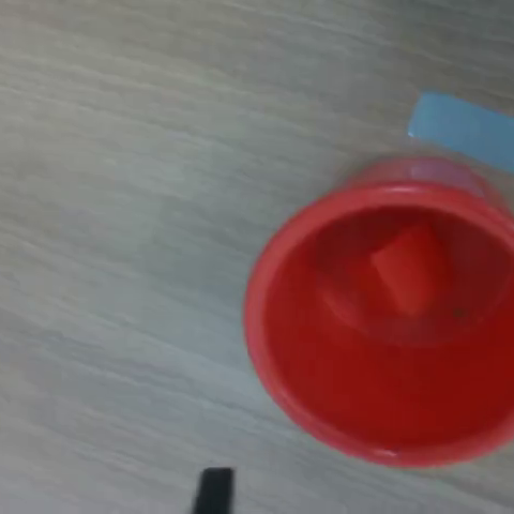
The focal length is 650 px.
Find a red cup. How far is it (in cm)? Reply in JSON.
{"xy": [408, 318], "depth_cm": 26.5}
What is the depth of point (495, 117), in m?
0.235
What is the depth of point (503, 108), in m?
0.234
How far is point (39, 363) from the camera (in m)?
0.328
